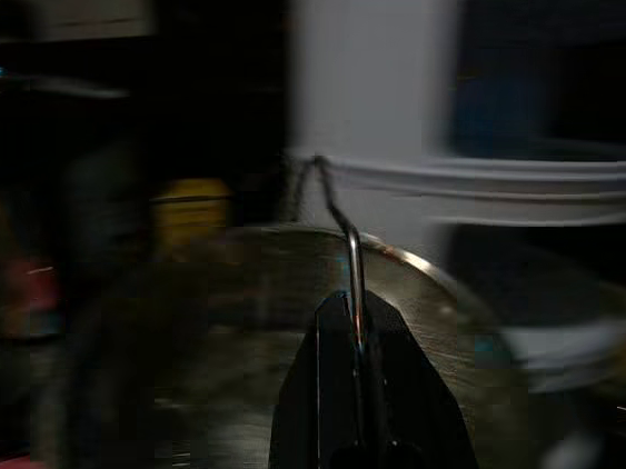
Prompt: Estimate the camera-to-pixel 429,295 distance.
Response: 15.3 cm

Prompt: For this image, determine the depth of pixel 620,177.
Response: 25.9 cm

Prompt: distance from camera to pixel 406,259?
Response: 16.2 cm

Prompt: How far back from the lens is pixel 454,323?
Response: 14.8 cm

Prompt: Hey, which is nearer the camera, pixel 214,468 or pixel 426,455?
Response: Pixel 426,455

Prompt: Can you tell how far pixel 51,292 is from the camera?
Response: 41.6 cm

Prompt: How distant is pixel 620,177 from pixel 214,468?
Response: 26.1 cm

